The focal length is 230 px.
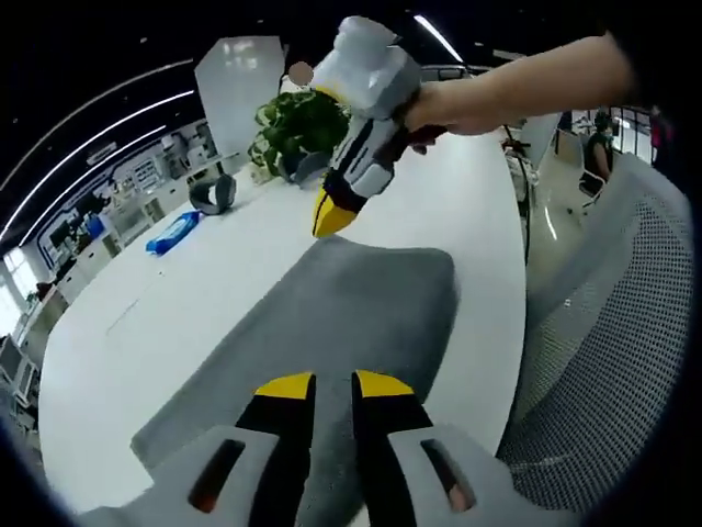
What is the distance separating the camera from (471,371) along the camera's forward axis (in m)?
0.15

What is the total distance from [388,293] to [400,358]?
7.7 cm

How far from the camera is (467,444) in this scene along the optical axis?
0.151 feet

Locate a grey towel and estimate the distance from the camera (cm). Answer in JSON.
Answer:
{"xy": [328, 320], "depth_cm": 22.8}

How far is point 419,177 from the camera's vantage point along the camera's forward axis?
49.9 cm

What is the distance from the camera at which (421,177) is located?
496 mm

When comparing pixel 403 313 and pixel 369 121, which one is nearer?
pixel 369 121

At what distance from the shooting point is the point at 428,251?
27.6 centimetres

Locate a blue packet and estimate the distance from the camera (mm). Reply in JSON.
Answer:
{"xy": [174, 233], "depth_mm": 503}

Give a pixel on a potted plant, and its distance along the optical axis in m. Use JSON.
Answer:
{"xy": [296, 123], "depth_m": 0.537}

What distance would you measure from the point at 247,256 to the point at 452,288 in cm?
30.6

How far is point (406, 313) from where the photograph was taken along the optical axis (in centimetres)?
21.4

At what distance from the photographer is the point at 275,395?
0.265 feet

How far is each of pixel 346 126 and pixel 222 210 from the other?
42.3 centimetres

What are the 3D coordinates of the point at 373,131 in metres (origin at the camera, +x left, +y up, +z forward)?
(-0.025, 0.110, 0.164)

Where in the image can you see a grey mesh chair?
(615, 329)

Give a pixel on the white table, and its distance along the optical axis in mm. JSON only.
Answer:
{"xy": [165, 329], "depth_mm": 253}

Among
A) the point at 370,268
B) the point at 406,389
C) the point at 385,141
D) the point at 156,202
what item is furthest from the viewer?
the point at 156,202

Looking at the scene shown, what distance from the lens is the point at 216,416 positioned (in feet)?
0.50

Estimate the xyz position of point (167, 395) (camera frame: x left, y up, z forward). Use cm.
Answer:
(19.4, -14.3, 17.1)

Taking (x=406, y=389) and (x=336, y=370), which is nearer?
(x=406, y=389)

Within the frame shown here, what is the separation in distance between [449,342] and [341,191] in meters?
0.16
